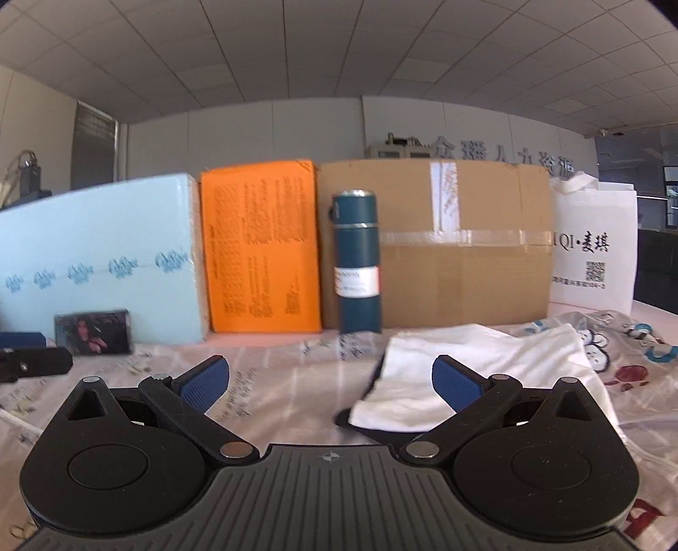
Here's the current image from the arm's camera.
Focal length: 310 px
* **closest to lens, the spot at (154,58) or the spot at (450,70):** spot at (154,58)
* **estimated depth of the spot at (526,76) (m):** 2.5
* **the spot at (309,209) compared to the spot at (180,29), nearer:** spot at (309,209)
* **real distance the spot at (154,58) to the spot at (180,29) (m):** 0.5
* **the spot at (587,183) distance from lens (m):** 0.4
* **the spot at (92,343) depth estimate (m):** 0.4
